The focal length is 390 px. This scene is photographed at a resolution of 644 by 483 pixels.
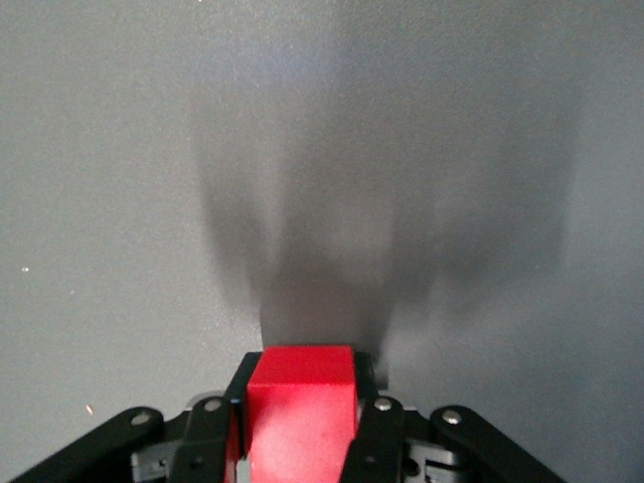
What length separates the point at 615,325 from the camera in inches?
6.02

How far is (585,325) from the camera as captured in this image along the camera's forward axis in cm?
15.4

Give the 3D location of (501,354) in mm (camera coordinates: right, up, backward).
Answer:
(72, -46, -158)

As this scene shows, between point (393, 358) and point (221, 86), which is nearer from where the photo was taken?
point (221, 86)

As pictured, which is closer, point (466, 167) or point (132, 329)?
point (466, 167)

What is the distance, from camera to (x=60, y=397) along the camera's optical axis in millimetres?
173

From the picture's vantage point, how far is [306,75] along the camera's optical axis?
0.13m

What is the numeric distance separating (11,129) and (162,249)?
2.73 inches

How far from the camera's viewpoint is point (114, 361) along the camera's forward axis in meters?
0.17

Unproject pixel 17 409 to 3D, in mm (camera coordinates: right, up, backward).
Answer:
(-139, -75, -176)

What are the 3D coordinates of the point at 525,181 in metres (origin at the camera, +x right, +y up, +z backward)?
(0.073, 0.022, -0.140)

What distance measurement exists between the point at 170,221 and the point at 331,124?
0.07 metres

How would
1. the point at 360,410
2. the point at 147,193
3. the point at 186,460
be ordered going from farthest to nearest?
the point at 147,193
the point at 360,410
the point at 186,460

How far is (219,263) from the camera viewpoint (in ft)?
0.50

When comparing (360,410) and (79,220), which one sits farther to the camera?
(79,220)

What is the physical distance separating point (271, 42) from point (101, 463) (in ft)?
0.43

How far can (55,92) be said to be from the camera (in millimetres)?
140

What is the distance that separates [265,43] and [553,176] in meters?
0.11

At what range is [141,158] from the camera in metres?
0.14

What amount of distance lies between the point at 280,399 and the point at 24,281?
0.12 meters

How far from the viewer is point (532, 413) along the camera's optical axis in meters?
0.16

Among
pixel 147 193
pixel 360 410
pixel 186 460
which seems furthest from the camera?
pixel 147 193

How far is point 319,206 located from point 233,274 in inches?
1.71
